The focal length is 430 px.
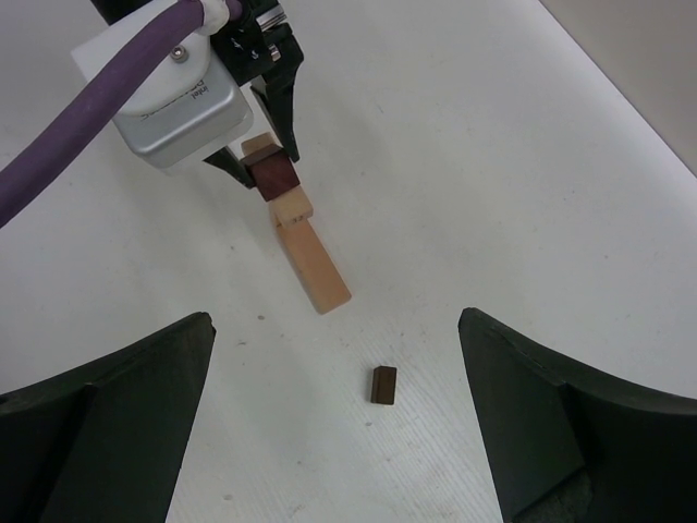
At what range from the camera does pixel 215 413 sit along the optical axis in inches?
13.78

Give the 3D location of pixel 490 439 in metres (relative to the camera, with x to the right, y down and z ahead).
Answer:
(0.039, 0.049, 0.119)

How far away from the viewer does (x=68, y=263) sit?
37.5cm

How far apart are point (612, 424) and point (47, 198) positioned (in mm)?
463

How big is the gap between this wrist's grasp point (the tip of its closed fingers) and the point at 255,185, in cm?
18.7

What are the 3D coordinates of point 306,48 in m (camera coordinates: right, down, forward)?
(-0.049, -0.238, 0.471)

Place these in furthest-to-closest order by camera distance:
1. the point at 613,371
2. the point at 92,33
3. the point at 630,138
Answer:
1. the point at 630,138
2. the point at 92,33
3. the point at 613,371

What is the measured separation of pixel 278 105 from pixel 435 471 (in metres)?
0.304

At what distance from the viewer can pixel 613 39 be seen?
18.85 inches

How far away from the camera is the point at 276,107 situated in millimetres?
247

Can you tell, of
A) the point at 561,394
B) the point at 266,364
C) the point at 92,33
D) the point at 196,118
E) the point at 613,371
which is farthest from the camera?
the point at 92,33

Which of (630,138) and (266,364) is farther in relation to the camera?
(630,138)

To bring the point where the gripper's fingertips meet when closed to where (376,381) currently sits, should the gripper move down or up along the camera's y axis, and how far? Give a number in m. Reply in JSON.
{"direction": "down", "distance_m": 0.076}

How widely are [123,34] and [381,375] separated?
0.287 metres

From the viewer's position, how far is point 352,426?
0.358 m

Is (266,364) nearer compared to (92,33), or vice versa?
(266,364)

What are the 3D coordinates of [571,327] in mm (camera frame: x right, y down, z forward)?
(209, 59, 405)

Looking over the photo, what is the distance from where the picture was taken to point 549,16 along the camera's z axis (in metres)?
0.523

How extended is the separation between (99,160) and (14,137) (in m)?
0.083

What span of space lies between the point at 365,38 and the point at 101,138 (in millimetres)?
299

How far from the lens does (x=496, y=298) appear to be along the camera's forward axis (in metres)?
0.406

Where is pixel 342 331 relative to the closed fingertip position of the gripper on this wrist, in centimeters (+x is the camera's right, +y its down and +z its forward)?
(-0.2, 4.0, 23.2)

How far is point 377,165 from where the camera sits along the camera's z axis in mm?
436

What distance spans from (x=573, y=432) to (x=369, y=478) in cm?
31.0

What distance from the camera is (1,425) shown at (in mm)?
61

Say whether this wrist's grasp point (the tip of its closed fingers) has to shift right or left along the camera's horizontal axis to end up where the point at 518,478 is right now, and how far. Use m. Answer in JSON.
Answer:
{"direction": "right", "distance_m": 0.044}
